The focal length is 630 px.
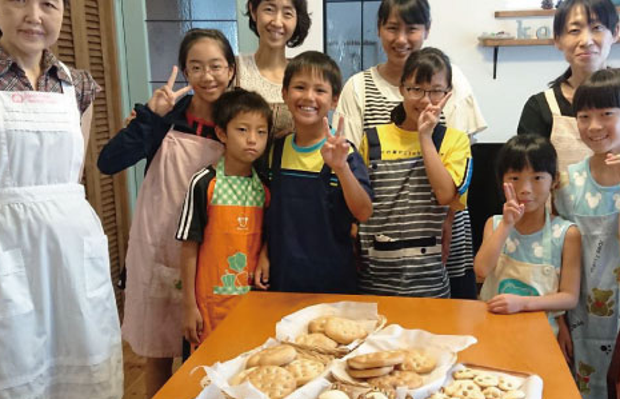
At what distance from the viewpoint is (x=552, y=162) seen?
1688 mm

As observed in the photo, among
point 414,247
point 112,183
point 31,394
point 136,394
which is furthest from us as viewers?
point 112,183

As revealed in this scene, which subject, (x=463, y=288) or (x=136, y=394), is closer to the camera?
(x=463, y=288)

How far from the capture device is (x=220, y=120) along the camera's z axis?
1782 millimetres

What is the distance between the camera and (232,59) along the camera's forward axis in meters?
1.90

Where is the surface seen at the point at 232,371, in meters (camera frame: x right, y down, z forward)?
(-0.15, 0.33, 1.18)

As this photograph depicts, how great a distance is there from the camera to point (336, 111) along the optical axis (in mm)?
2058

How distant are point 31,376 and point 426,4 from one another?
1527 millimetres

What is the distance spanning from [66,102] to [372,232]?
89cm

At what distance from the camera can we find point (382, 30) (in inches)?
79.5

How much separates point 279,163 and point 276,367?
2.33 ft

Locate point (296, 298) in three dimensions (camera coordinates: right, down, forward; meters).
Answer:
(-0.04, 0.26, 1.64)

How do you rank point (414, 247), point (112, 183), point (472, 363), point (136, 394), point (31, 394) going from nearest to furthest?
1. point (472, 363)
2. point (31, 394)
3. point (414, 247)
4. point (136, 394)
5. point (112, 183)

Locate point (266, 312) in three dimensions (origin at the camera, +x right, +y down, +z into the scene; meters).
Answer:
(-0.11, 0.28, 1.53)

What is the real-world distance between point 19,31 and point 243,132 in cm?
60

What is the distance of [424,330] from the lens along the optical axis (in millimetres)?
1411

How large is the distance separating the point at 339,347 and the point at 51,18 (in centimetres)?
101

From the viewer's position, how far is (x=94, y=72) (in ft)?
11.4

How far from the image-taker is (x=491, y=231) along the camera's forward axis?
5.69ft

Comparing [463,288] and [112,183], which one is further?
[112,183]

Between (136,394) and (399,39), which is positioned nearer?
(399,39)

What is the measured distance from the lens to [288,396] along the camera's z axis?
3.42ft

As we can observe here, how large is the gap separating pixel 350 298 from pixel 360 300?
0.03 m
